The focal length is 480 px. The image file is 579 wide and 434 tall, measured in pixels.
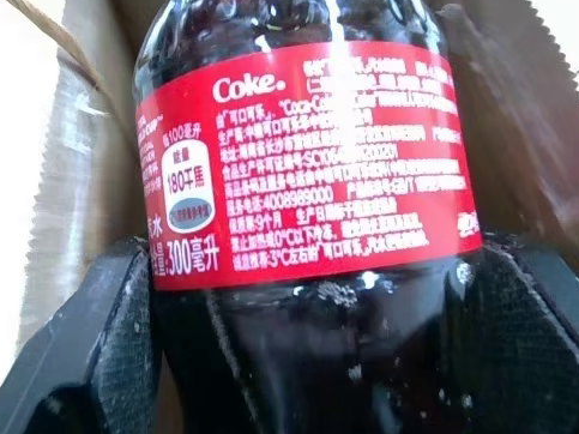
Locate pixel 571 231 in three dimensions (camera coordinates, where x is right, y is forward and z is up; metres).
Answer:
(0.051, 0.088, -0.003)

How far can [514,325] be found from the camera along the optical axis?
2.92 inches

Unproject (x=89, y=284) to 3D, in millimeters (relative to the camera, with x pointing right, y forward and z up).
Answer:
(-32, 74, -11)

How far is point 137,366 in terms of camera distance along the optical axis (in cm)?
7.3

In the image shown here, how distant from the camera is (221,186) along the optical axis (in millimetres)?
71

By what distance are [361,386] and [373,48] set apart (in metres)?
0.051

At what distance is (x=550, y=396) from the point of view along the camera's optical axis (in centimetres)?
6.7

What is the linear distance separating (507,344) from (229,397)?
0.143 feet

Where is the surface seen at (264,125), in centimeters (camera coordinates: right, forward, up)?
(-0.4, 6.9, 1.3)

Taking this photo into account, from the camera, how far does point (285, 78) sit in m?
0.069

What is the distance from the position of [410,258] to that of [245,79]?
3.6 centimetres

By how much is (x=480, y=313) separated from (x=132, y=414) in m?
0.057

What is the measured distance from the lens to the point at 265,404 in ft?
0.234

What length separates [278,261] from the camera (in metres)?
0.068

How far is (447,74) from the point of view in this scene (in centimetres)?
8.4

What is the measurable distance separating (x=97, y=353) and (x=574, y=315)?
65 mm

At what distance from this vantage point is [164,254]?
0.078 meters
